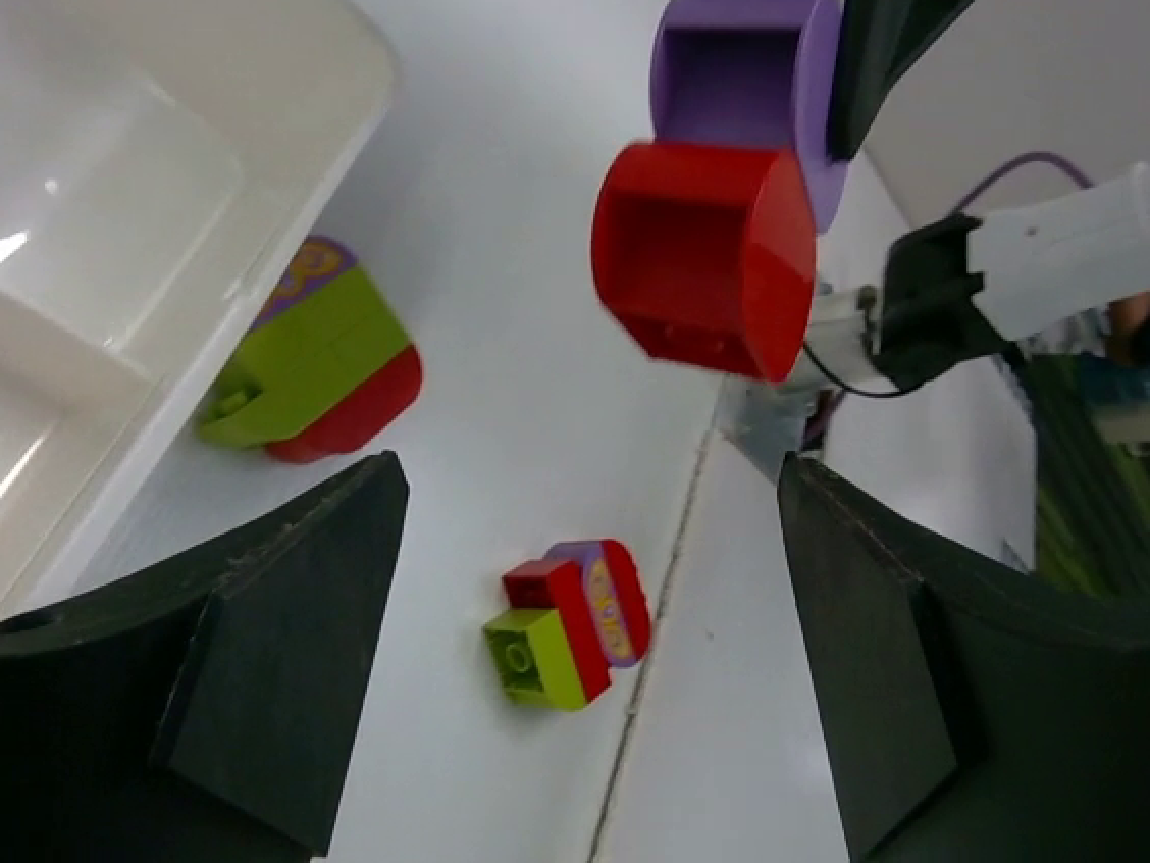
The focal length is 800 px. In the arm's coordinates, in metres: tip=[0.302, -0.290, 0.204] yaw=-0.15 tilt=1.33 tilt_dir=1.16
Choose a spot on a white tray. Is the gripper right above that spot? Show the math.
White tray: pixel (174, 88)
Spot straight below the gripper: (201, 564)
Error right in the picture ≈ -0.043 m
Error up in the picture ≈ 0.170 m
Picture right, in the arm's axes = (cos(yaw), sin(yaw)) = (cos(-0.15), sin(-0.15)) = (0.989, -0.149)
Picture up, in the arm's axes = (-sin(yaw), cos(yaw)) = (0.149, 0.989)
Move = error right * picture right + error up * picture up = -0.043 * (0.989, -0.149) + 0.170 * (0.149, 0.989) = (-0.017, 0.175) m
New position = tip + move = (0.302, -0.290) + (-0.017, 0.175) = (0.285, -0.115) m
Length of the move = sqrt((-0.017)^2 + 0.175^2) = 0.176 m
Lined up (within 0.02 m)? 0.176 >= 0.02, so no
